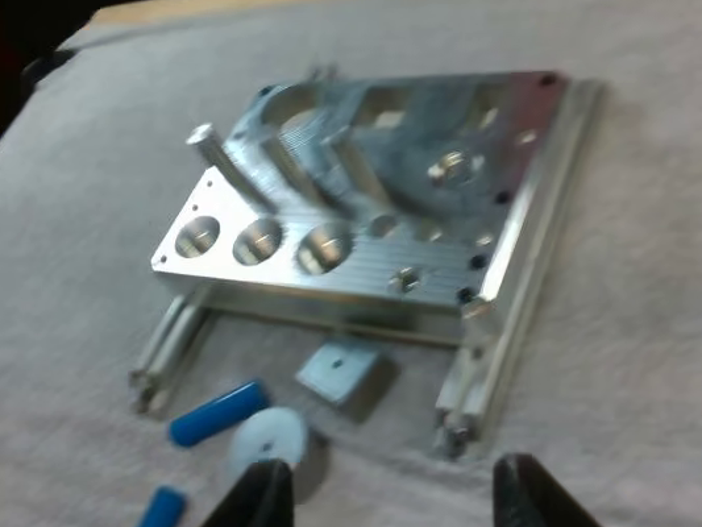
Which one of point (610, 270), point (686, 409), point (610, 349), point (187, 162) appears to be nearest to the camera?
point (686, 409)

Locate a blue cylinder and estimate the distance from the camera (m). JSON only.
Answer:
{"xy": [217, 411], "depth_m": 0.497}

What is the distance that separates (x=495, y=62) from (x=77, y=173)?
405mm

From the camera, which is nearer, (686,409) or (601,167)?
(686,409)

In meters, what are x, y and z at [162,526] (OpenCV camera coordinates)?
(-0.110, 0.153, 0.466)

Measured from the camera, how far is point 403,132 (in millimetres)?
521

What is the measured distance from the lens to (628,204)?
48.6 cm

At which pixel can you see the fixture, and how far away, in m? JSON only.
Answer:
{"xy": [369, 207], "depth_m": 0.491}

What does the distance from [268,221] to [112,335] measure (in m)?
0.171

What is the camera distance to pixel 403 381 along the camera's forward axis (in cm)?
47.3

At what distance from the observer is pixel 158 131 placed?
29.84 inches

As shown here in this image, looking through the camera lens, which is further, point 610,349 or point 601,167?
point 601,167

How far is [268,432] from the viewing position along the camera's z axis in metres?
0.455

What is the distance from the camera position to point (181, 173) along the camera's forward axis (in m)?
0.700

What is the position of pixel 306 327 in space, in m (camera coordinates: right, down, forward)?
(-0.030, 0.042, 0.530)

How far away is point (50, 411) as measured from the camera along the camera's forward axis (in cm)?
58.1

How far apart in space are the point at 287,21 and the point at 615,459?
54.8 centimetres

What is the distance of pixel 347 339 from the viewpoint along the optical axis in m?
0.472

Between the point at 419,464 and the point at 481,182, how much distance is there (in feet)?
0.539
